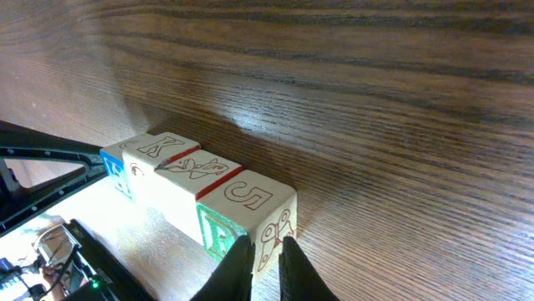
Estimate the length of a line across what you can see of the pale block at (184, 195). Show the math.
Physical span ≈ 3.8 cm
Opposite edges: (169, 223), (208, 152)
Apparent span = √((208 − 169)² + (223 − 152)²) = 81 px
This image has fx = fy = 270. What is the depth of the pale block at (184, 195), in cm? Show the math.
Depth = focal length × physical span / apparent span = 270 × 3.8 / 81 = 12.7 cm
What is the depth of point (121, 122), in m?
0.202
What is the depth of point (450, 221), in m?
0.079
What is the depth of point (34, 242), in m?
2.035
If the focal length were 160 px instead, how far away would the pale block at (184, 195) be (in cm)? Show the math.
Depth = focal length × physical span / apparent span = 160 × 3.8 / 81 = 7.5 cm
